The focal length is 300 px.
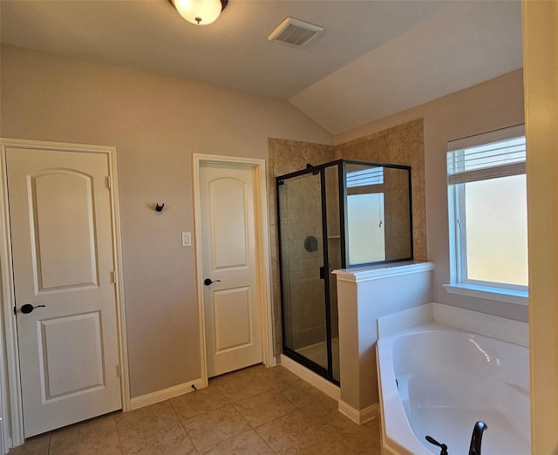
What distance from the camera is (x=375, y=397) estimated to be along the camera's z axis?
2.24 m

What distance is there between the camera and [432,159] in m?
2.60

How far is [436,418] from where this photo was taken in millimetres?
1954

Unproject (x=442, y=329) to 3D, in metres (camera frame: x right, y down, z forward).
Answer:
(1.30, 0.81, 2.41)

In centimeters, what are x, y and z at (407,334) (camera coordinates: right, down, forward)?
(99, 82, 234)

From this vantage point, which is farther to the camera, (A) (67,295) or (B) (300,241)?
(B) (300,241)

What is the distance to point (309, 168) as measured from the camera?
2.70m

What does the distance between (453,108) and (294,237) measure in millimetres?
1740

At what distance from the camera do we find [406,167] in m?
2.77

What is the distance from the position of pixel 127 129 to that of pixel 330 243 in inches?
73.8

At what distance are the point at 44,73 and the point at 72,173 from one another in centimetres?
70

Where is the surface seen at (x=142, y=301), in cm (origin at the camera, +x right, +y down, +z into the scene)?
(-110, 60, 246)

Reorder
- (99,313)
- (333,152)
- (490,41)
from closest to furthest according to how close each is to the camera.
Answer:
(490,41) → (99,313) → (333,152)

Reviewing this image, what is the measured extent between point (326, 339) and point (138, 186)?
2042mm

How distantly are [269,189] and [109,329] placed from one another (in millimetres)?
1832

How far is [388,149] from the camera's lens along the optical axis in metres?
2.96

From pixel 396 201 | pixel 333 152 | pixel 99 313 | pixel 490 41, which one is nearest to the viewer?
pixel 490 41

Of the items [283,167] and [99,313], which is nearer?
[99,313]

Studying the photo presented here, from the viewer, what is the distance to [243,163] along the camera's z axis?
2947 mm

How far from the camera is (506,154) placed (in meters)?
2.17

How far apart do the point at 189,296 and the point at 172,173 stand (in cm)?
108

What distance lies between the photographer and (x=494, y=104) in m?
2.19
